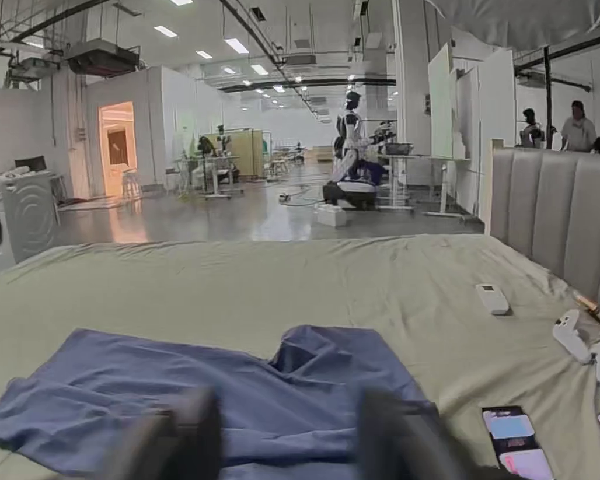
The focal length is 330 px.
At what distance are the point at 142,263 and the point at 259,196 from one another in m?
4.773

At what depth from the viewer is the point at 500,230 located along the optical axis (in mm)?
1066

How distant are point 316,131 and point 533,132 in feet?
14.707

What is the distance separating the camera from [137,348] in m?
0.540

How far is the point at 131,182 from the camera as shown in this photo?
252.15 inches

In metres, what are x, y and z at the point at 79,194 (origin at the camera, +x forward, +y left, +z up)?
(6.600, 5.136, 1.103)

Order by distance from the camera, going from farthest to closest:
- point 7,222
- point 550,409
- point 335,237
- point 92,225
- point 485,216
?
1. point 92,225
2. point 335,237
3. point 7,222
4. point 485,216
5. point 550,409

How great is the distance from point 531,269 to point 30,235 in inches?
129.59

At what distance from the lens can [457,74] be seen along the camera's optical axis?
384.6 cm

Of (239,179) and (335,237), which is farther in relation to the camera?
(239,179)

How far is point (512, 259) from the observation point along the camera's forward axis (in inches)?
35.50

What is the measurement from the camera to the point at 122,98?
6509 millimetres

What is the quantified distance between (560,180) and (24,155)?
8.660 meters

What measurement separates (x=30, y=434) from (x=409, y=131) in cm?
618.2

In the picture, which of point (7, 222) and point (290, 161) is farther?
point (290, 161)

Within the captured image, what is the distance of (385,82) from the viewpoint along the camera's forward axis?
21.930 ft

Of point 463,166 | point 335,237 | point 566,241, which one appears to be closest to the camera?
point 566,241

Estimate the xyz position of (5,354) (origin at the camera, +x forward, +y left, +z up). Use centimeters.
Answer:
(47.5, 60.7, -23.2)

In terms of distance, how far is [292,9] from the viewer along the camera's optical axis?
683.2cm

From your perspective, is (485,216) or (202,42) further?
(202,42)

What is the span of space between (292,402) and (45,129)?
28.682ft

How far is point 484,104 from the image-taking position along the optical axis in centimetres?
291.3

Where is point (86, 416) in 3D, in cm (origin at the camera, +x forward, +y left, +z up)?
(36.8, 30.8, -25.3)
